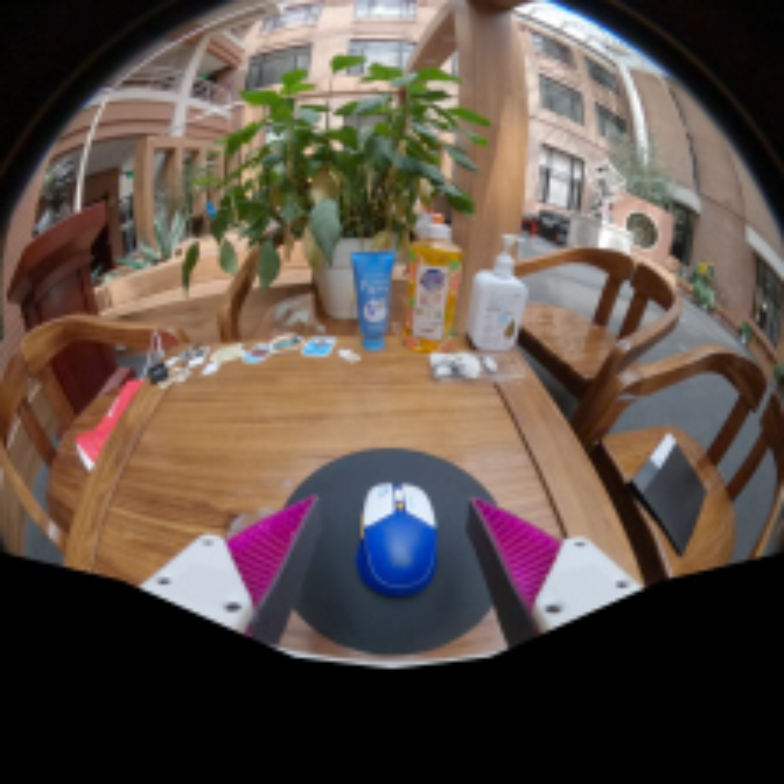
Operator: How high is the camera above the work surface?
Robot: 10.1 inches
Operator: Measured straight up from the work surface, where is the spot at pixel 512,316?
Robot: 2.8 inches
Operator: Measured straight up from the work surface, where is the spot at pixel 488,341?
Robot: 0.9 inches
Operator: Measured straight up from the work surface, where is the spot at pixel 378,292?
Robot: 3.9 inches
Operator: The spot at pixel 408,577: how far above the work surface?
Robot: 1.2 inches
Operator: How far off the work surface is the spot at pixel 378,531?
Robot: 1.7 inches
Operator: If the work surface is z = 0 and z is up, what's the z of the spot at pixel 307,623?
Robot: 0.0 inches
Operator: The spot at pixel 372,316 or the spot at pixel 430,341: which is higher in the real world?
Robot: the spot at pixel 372,316
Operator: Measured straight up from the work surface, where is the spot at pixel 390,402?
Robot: 0.0 inches
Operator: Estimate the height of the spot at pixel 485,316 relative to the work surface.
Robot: 2.6 inches
